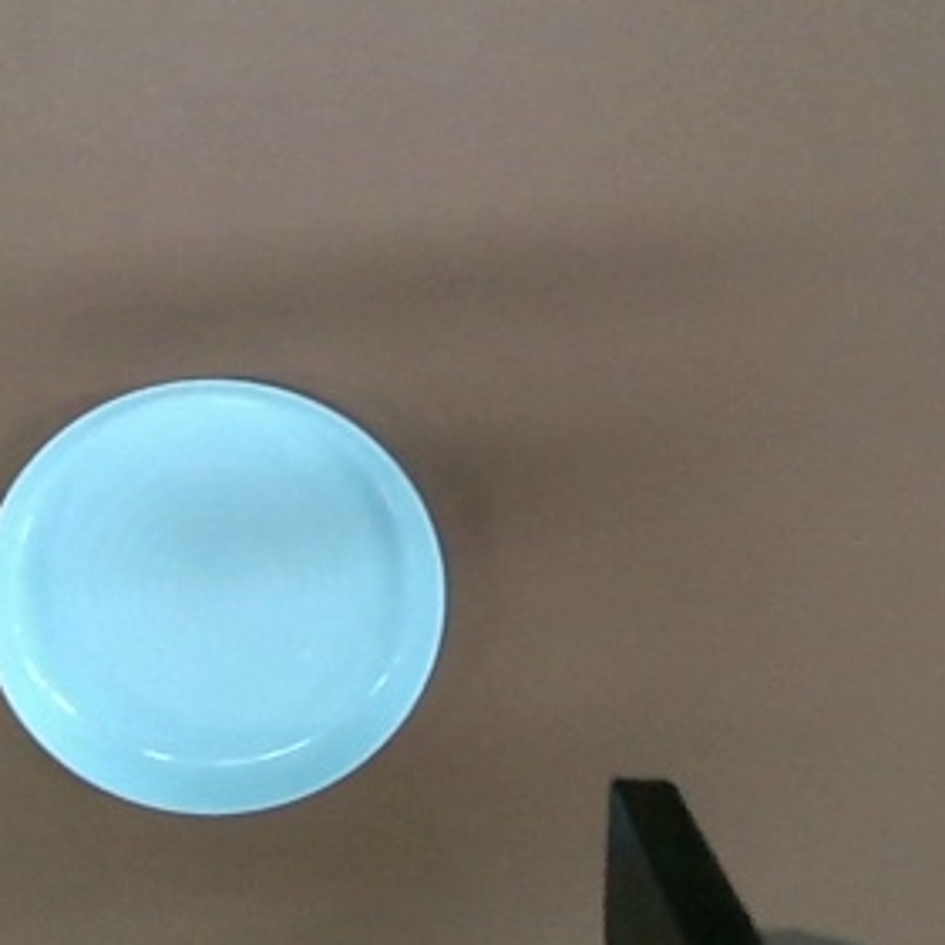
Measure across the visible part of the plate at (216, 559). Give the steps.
Real size: about 17.8 cm
Edges: (211, 381), (211, 812)
Size in pixels = 812 - 381 = 431 px
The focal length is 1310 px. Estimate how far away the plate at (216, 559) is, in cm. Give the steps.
Depth = focal length * real size / size in pixels = 1310 * 17.8 / 431 = 54.1 cm
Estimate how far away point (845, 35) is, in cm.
49.8
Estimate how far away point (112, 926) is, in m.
0.56
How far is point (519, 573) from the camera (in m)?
0.53
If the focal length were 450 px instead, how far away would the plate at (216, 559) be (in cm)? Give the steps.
Depth = focal length * real size / size in pixels = 450 * 17.8 / 431 = 18.6 cm
